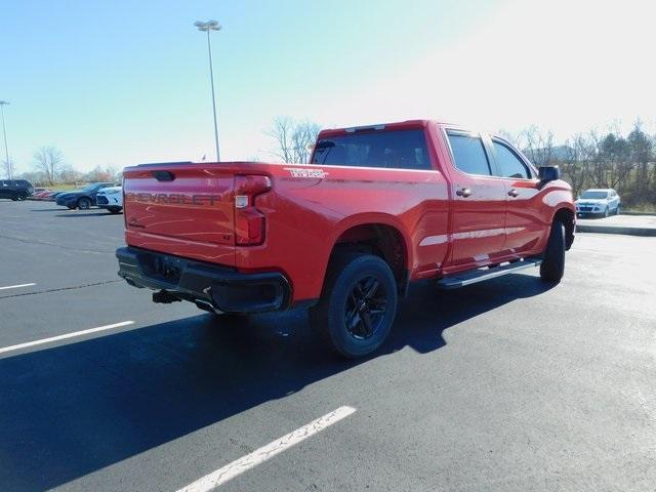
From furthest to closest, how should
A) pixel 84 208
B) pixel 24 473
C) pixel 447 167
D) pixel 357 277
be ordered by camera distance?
pixel 84 208, pixel 447 167, pixel 357 277, pixel 24 473

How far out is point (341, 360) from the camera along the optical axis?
410 cm

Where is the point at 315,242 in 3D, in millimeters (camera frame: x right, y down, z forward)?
(-93, -26, 3609)

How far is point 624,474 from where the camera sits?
2523 mm

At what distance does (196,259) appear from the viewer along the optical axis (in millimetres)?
3715

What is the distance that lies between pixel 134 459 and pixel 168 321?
277 centimetres

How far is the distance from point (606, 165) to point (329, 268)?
3964 centimetres

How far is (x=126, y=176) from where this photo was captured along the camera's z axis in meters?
4.50

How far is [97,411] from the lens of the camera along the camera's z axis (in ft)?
10.7

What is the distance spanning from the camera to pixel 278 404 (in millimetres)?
3363

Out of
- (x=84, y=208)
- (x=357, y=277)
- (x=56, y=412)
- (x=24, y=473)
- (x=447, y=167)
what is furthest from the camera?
(x=84, y=208)

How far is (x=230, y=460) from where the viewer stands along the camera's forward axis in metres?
2.69

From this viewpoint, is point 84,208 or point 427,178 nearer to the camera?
point 427,178

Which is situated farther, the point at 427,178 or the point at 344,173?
the point at 427,178

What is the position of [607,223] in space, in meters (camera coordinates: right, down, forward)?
(9.65, -0.76, 17.14)

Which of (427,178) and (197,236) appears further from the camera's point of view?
(427,178)

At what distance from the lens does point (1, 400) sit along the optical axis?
3436 mm

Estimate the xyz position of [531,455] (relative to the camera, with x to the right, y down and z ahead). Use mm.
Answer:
(1109, 1142, 2703)

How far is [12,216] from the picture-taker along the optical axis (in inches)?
888

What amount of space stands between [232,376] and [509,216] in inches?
147

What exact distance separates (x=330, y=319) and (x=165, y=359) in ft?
4.92

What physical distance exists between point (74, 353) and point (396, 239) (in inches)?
119

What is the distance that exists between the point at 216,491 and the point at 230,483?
0.28 ft
